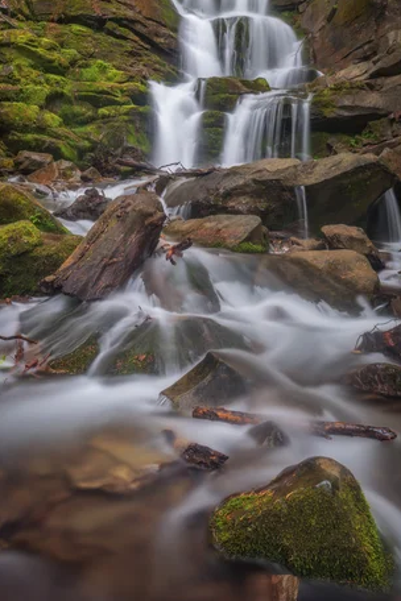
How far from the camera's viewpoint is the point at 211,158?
13197 millimetres

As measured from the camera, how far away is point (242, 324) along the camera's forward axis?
544 centimetres

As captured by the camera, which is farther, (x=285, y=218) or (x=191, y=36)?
(x=191, y=36)

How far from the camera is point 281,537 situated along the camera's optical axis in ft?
6.81

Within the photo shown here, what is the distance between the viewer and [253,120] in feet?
42.9

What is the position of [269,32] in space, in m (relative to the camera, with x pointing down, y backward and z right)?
(-11.77, -19.20, 3.03)

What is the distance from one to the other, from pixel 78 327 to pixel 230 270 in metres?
2.55

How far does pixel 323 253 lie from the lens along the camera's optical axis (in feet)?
22.0

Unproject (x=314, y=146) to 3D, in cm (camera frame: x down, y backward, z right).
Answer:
(-446, -1281, 331)

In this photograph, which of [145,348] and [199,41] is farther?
[199,41]

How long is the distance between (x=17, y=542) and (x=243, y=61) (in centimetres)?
1970

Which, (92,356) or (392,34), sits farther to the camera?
(392,34)

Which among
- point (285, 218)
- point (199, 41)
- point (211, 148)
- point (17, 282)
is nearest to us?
point (17, 282)

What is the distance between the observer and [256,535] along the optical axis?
2146 mm

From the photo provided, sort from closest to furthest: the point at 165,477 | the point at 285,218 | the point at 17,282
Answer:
the point at 165,477 < the point at 17,282 < the point at 285,218

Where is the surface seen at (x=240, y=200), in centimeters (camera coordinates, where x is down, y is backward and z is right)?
(-197, -880, 80)

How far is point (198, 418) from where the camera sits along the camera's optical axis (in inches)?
133

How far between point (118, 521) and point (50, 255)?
3.79 metres

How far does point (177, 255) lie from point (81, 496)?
396 centimetres

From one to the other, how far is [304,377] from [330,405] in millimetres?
609

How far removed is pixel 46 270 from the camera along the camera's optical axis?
5548mm

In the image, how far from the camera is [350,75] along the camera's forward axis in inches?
559

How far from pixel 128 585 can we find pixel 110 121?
12670mm
